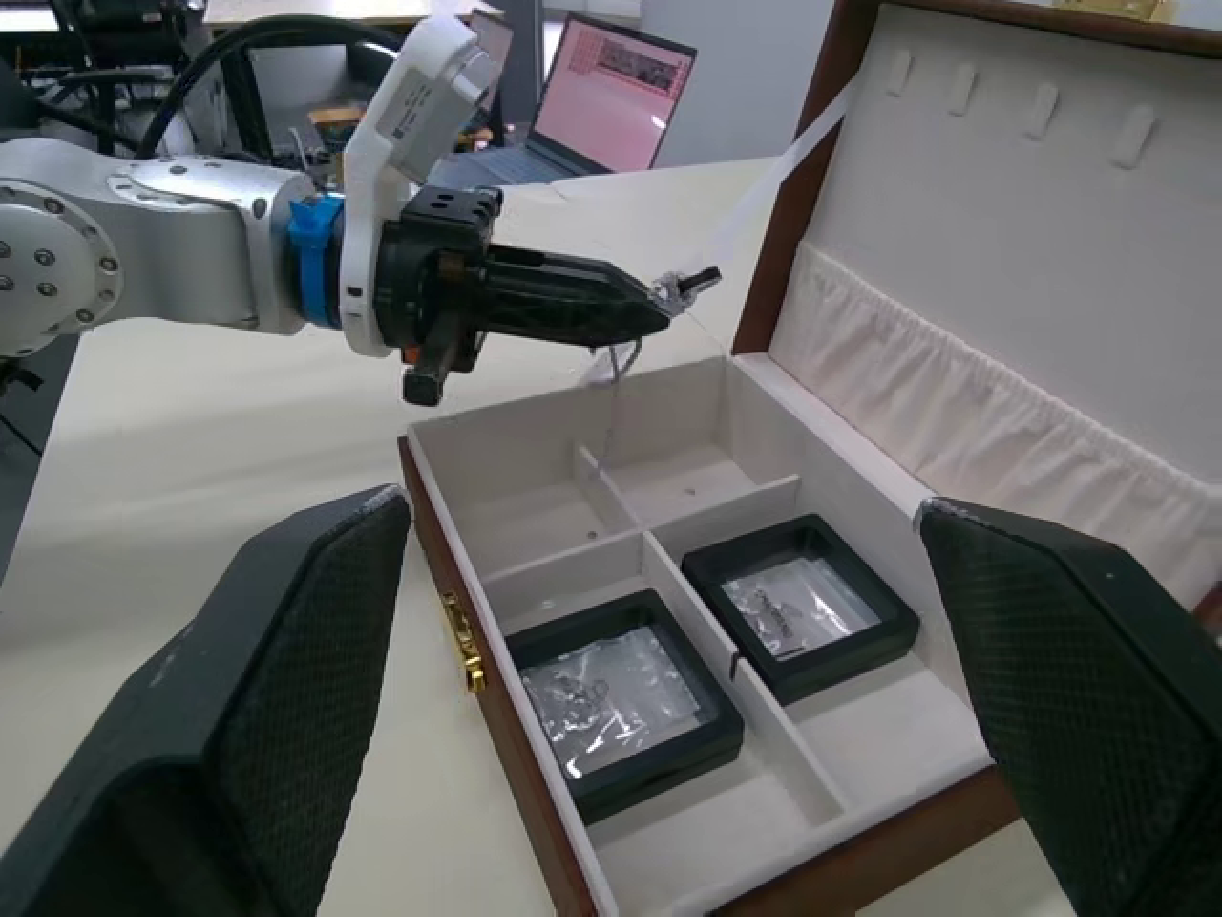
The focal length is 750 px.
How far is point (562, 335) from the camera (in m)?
0.289
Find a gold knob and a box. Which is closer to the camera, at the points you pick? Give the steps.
Gold knob: pixel (464, 639), depth: about 24.1 cm
Box: pixel (804, 606), depth: about 29.5 cm
Depths: 24.1 < 29.5
Closer to the camera: gold knob
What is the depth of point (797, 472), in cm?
33.4
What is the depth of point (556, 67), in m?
1.199
